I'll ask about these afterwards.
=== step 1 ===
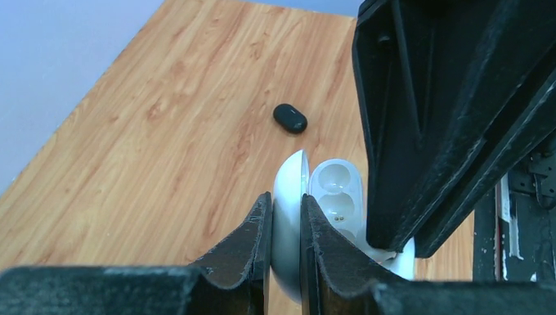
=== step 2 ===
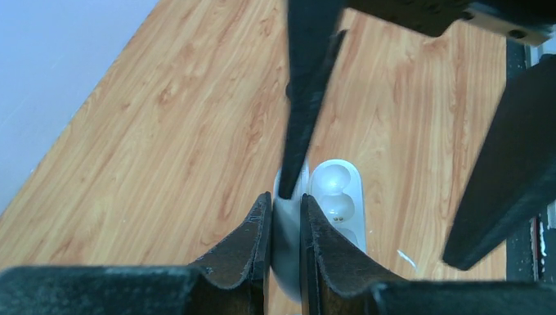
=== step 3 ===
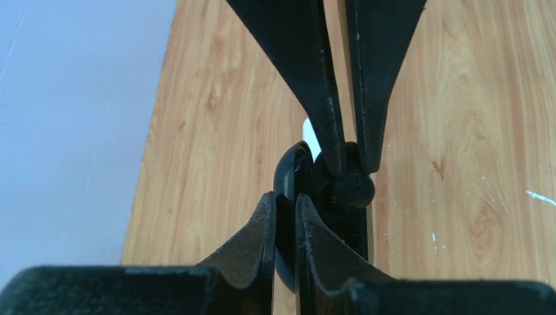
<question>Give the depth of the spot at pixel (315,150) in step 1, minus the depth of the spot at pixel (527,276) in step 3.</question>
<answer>26.9cm</answer>
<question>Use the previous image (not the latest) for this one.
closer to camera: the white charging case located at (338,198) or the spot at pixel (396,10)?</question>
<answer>the spot at pixel (396,10)</answer>
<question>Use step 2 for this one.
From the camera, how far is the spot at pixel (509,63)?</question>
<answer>around 56.2cm</answer>
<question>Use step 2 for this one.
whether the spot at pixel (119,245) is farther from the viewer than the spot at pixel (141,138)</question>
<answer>no</answer>
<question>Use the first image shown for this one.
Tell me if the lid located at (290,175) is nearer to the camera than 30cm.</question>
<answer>yes</answer>
